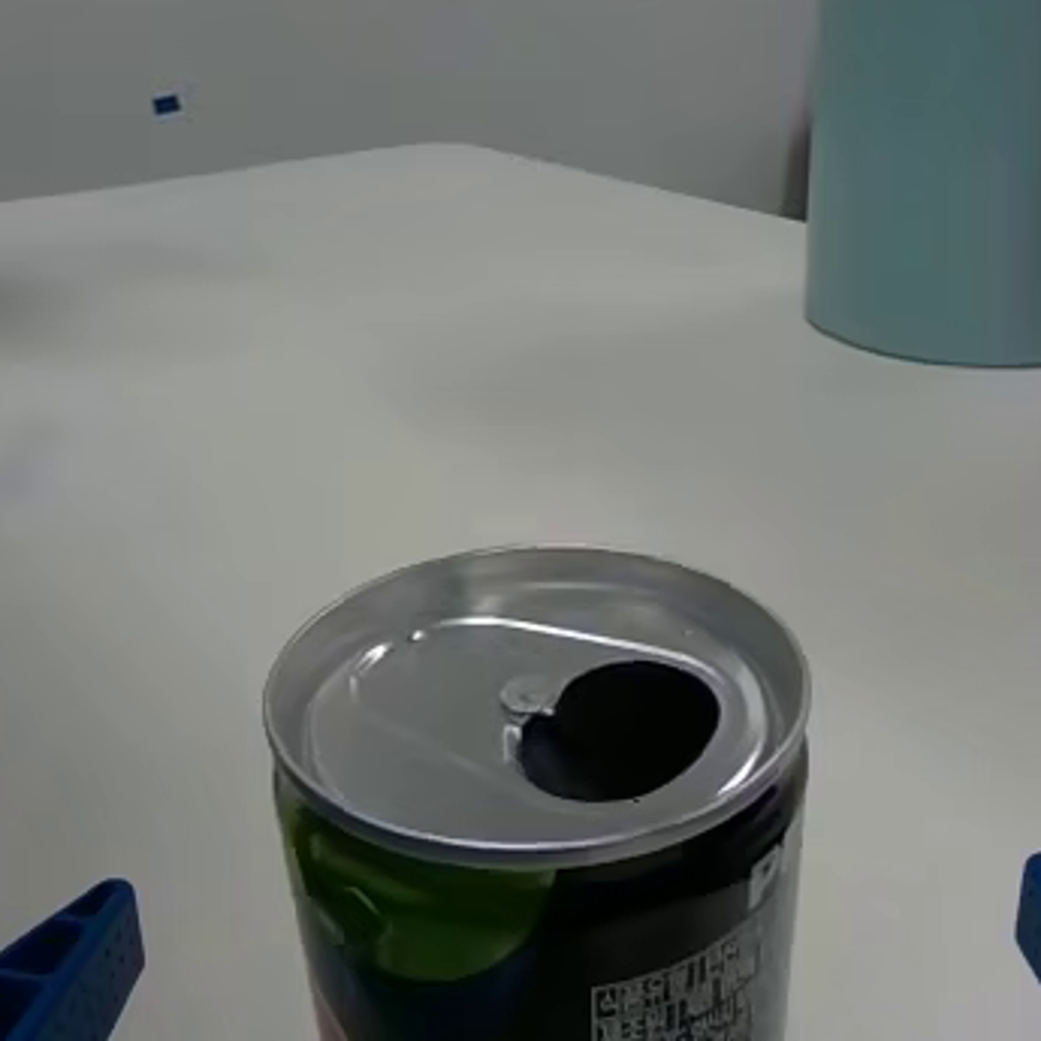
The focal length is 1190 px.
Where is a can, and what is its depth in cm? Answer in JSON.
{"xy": [541, 1012], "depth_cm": 10.0}
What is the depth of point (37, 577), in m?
0.353
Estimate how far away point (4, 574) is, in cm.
35.3
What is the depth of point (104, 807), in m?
0.258
